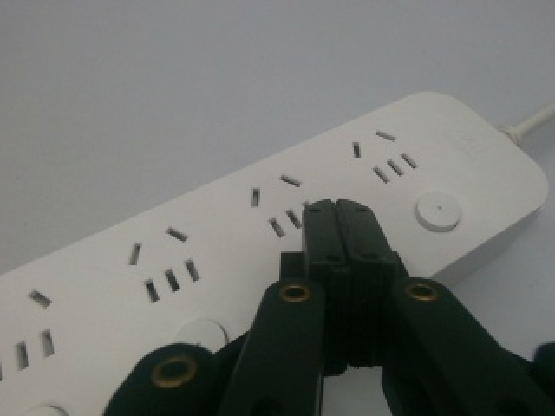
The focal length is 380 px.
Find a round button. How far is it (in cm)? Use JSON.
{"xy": [436, 208], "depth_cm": 12.3}
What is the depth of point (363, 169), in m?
0.134
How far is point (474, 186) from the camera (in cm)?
12.9
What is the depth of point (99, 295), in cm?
10.8
